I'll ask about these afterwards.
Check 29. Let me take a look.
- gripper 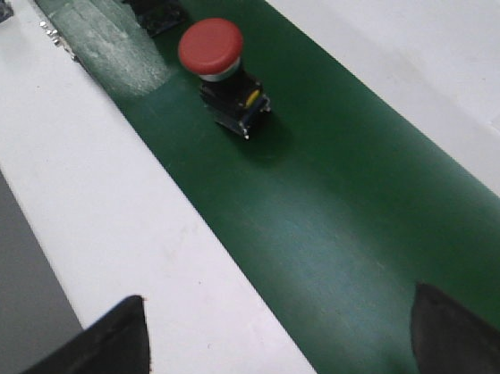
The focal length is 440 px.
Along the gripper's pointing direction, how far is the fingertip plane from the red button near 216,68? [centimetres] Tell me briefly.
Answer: Approx. 15.9 centimeters.
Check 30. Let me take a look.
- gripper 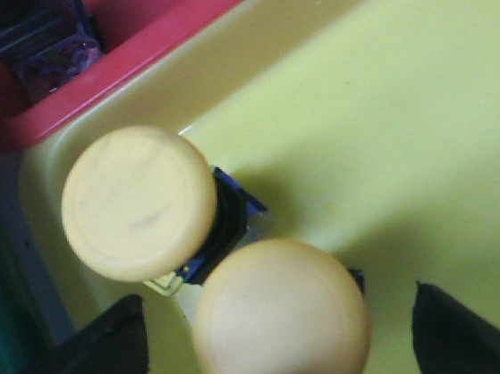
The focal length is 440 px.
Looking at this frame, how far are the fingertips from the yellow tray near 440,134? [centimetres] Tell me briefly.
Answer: I estimate 10.2 centimeters.
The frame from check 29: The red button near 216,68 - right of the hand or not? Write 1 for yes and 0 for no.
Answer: 0
